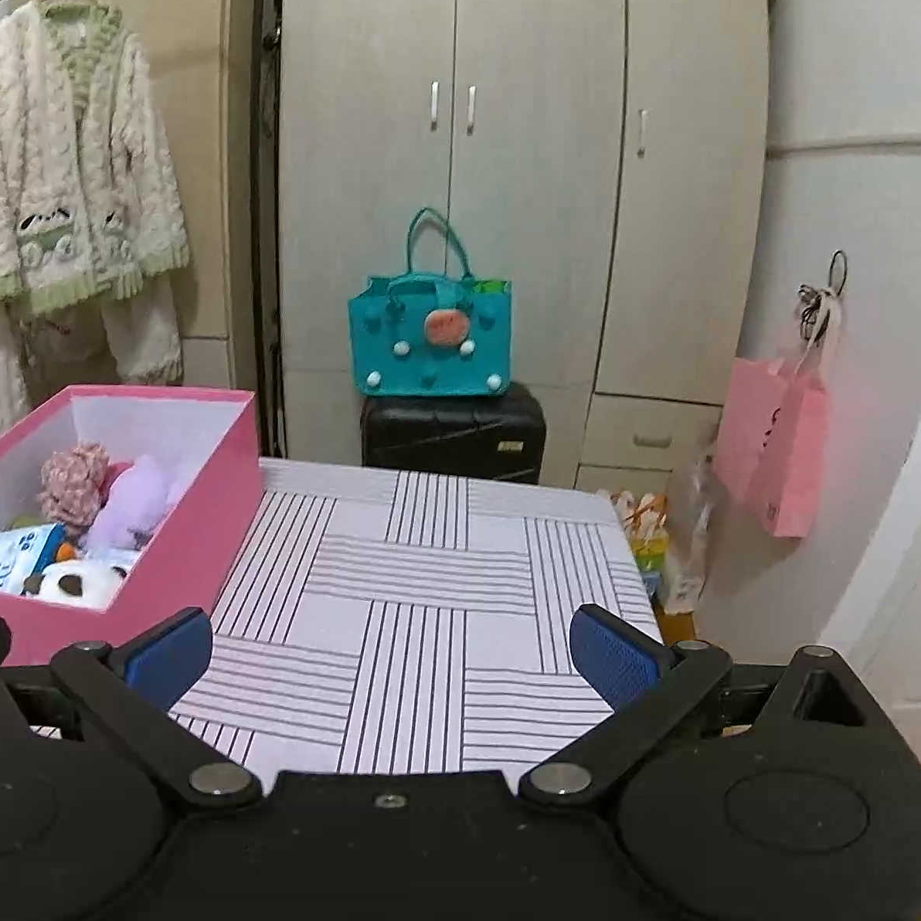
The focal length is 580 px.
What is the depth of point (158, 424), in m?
0.506
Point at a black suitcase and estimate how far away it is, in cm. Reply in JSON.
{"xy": [451, 429], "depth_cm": 105.3}
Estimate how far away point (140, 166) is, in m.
0.997
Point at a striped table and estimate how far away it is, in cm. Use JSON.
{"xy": [436, 605], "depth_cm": 42.8}
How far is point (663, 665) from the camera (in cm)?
9.3
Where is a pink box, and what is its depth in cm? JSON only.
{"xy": [212, 534], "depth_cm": 39.9}
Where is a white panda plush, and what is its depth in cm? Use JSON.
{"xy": [76, 582], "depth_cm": 32.4}
